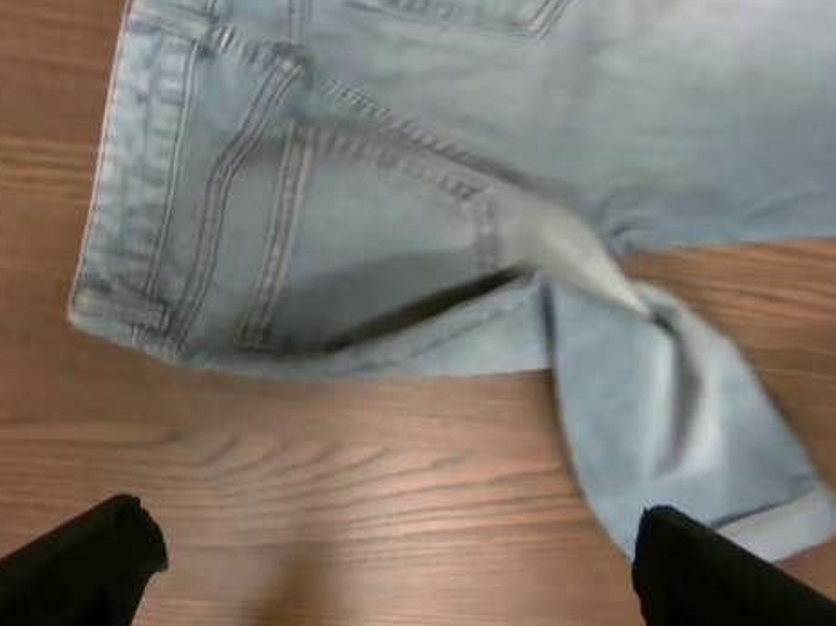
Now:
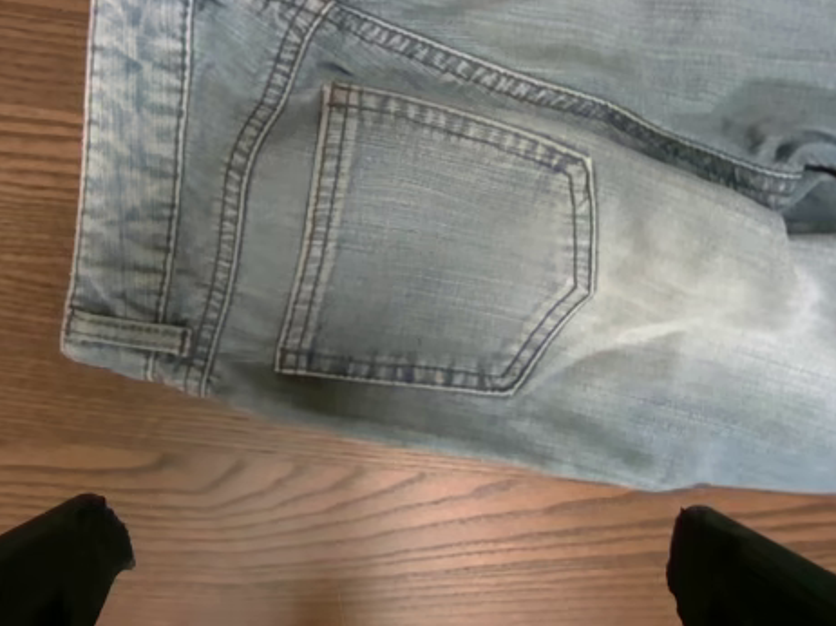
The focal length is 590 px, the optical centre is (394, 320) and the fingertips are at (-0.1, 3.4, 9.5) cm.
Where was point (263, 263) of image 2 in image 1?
[233, 259]
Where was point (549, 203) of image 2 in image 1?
[459, 224]
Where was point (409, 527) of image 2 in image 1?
[377, 496]
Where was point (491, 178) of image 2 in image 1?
[413, 201]
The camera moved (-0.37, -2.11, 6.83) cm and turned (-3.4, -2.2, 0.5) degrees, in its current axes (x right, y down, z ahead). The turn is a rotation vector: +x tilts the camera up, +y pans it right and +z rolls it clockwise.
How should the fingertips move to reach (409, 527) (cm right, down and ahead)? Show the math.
In image 1: (377, 496)
Lens distortion: small
With the camera's turn undone = (377, 496) rotated by (3.4, 2.2, -0.5) degrees = (401, 458)
Disparity in y = 458 − 527 = -69 px
Pixels from centre = 458 − 320 = 138 px
Depth = (focal length × move down − pixels from centre × move ahead) / disparity = (590 × (-2.11) − 138 × 6.83) / (-69) = (-1244.9 − 942.54) / (-69) = -2187.44 / (-69) = 31.7 cm
Right of the camera = (x − centre x) × depth / focal length = (409 − 394) × 31.7 / 590 = 0.8 cm
Down from the camera = (y − centre y) × depth / focal length = (527 − 320) × 31.7 / 590 = 11.1 cm
From the fingertips = (right, down, depth) − fingertips = (0.8, 11.1, 31.7) − (-0.1, 3.4, 9.5) = (0.9, 7.7, 22.2) cm
Between the fingers? no
